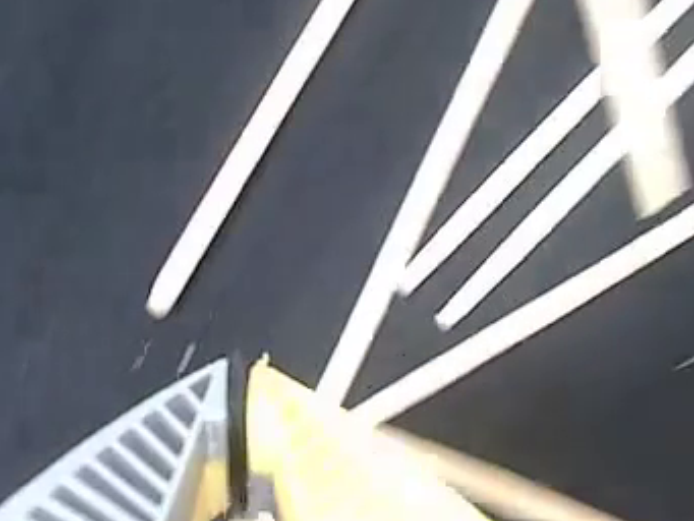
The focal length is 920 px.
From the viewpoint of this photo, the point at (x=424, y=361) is 21 cm away.
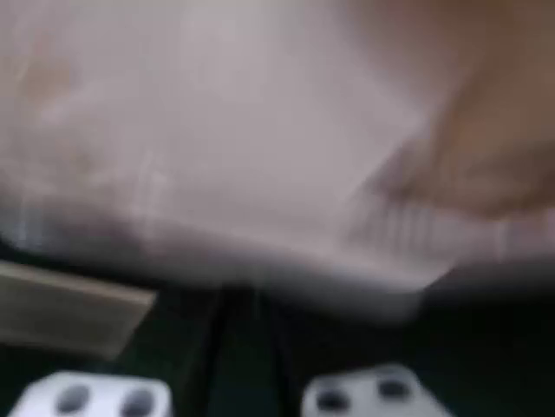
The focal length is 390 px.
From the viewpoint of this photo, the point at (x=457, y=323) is 16 cm away.
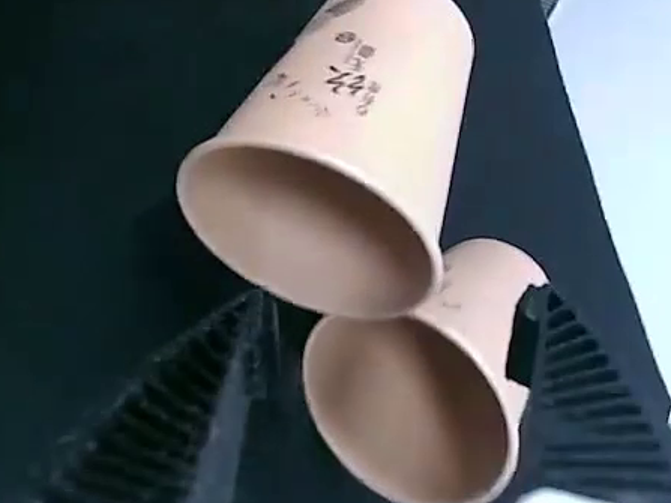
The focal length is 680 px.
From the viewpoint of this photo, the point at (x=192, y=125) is 20 cm away.
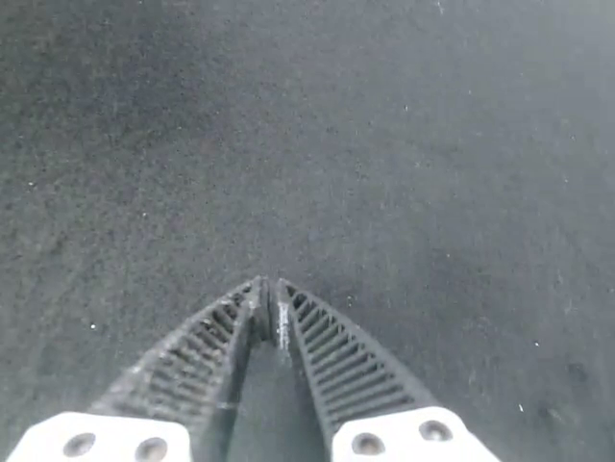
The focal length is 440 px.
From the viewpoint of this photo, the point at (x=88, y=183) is 17 cm away.
